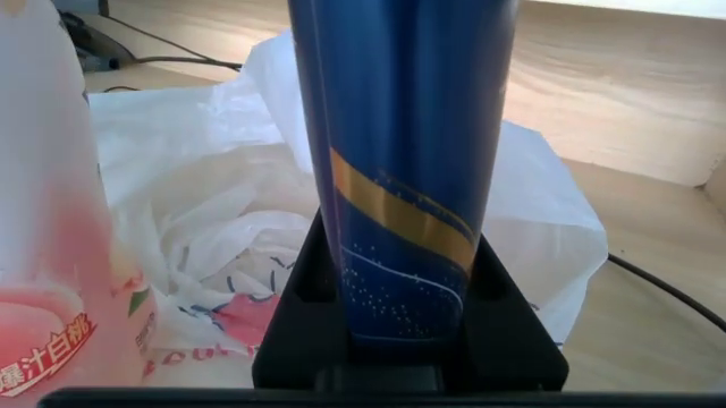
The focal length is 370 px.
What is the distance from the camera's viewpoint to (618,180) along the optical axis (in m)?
0.339

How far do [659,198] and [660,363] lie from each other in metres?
0.198

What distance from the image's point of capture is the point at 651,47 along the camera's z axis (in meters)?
0.306

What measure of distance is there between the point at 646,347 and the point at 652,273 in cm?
7.7

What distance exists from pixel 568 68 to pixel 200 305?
1.182ft

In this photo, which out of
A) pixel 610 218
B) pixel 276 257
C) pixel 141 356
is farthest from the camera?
pixel 610 218

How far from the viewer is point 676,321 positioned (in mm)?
203

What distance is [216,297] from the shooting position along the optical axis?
0.176 m

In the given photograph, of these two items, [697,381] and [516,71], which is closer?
[697,381]

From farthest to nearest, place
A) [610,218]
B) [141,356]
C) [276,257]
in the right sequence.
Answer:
1. [610,218]
2. [276,257]
3. [141,356]

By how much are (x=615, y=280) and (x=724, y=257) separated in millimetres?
101

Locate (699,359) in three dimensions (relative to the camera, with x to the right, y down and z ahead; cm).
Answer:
(16.7, 7.7, 18.1)

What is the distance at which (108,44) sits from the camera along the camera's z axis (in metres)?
0.531

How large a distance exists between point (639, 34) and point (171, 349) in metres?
0.401

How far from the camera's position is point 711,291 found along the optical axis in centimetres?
23.0

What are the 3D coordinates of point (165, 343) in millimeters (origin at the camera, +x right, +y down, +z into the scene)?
(-84, 60, 156)

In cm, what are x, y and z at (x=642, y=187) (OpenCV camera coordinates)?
(25.5, -1.5, 33.2)

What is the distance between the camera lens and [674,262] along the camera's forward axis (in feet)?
0.821

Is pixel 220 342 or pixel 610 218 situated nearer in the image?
pixel 220 342

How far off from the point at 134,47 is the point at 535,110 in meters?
0.541

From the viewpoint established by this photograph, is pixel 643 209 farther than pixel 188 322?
Yes

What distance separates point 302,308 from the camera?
7.5cm

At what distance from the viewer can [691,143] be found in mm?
333
